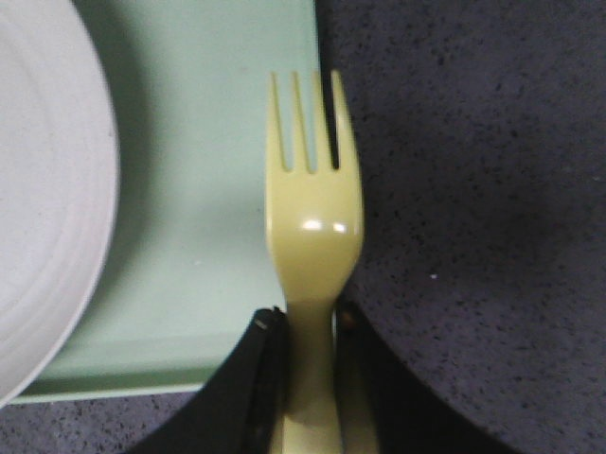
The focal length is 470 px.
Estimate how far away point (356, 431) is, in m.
0.09
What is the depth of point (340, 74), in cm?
19.7
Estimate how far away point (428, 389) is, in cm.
7.7
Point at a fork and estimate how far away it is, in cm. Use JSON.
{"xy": [314, 218], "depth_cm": 11.7}
